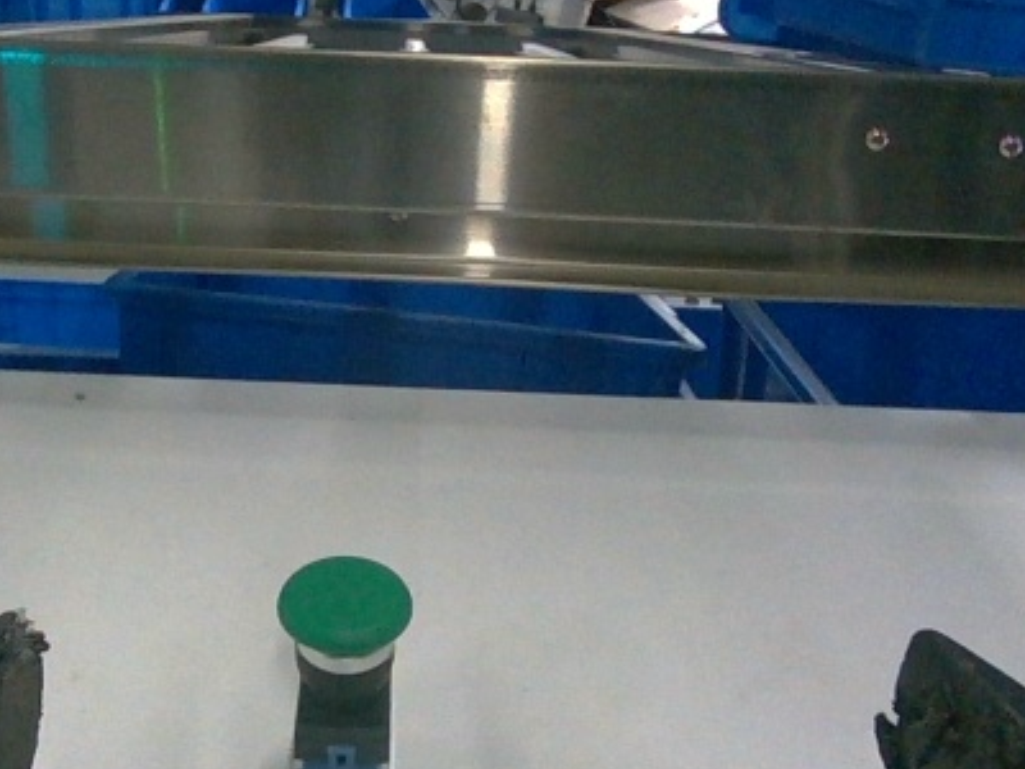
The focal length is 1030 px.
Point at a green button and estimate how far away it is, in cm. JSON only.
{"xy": [342, 606], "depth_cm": 29.0}
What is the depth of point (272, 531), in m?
0.43
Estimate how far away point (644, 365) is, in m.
0.82
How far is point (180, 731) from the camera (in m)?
0.34
